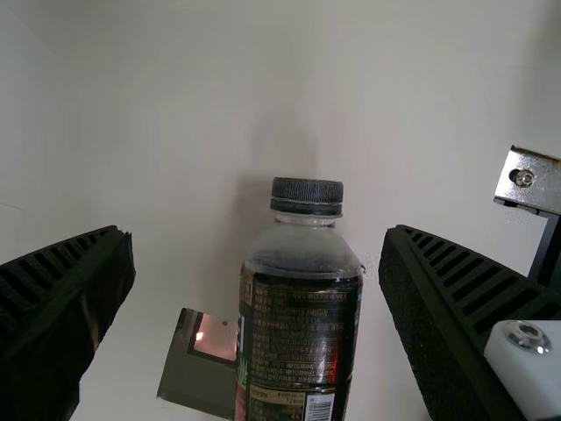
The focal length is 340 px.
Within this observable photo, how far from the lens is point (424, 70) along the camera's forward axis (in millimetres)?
215

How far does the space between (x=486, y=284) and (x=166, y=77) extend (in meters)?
0.21

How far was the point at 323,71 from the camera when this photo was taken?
21.6 cm

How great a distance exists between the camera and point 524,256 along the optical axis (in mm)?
227

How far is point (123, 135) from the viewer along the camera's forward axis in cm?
22.1

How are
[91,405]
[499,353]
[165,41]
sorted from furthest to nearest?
[91,405] > [165,41] > [499,353]

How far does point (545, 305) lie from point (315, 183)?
0.360 ft

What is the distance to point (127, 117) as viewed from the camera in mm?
220

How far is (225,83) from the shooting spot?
0.713 ft

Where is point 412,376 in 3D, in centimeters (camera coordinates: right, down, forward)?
(9.2, 11.9, 23.6)

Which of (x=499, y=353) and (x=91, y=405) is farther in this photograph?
(x=91, y=405)

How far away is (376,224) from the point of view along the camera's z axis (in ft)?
0.74

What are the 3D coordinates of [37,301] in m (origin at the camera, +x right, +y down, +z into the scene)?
(-0.056, 0.022, 0.077)

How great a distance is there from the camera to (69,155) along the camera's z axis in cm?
22.3

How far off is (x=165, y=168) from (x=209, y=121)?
4.3 centimetres

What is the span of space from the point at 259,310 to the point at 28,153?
0.19m

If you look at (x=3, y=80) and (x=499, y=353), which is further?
(x=3, y=80)

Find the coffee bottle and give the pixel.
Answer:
(302, 342)
